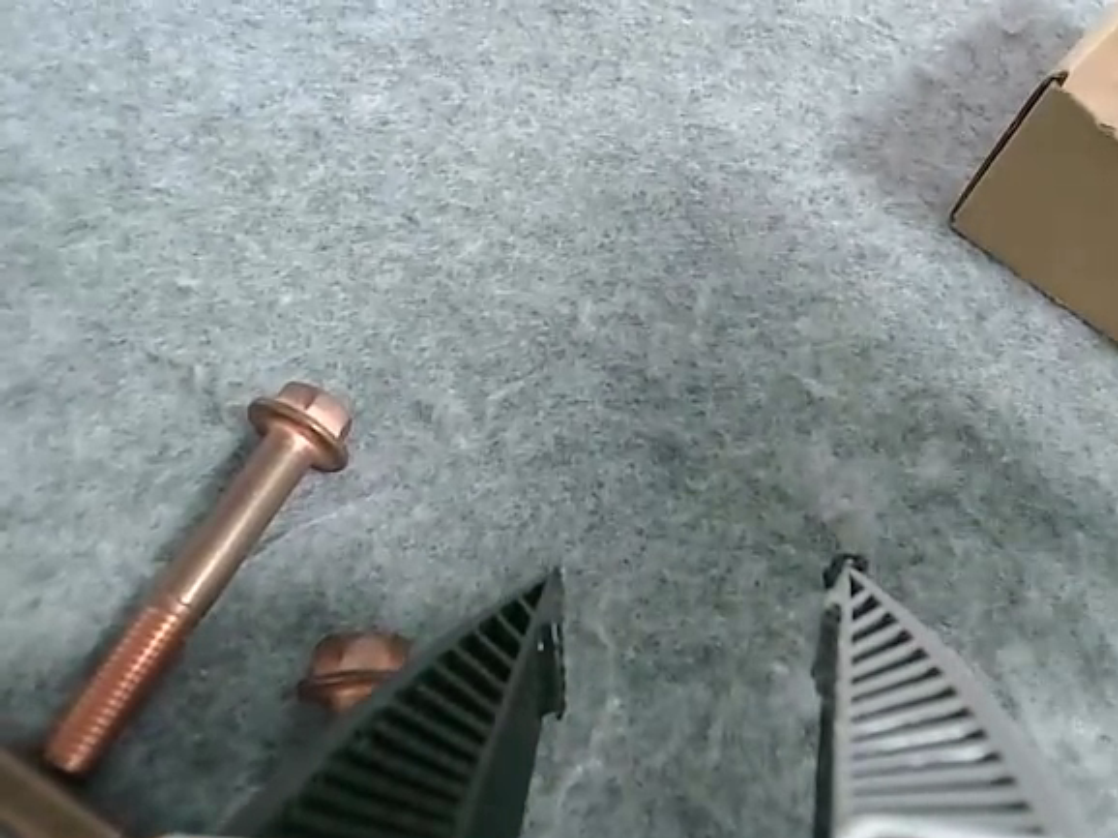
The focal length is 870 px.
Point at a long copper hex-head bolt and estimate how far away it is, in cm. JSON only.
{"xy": [302, 424], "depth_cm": 16.3}
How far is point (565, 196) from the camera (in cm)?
23.1
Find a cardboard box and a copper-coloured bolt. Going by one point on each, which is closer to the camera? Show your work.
Cardboard box: pixel (1103, 194), depth ≈ 22.4 cm
Copper-coloured bolt: pixel (351, 662), depth ≈ 14.3 cm
Comparison: 14.3 < 22.4
Answer: copper-coloured bolt
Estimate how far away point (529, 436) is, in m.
0.19
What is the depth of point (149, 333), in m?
0.18
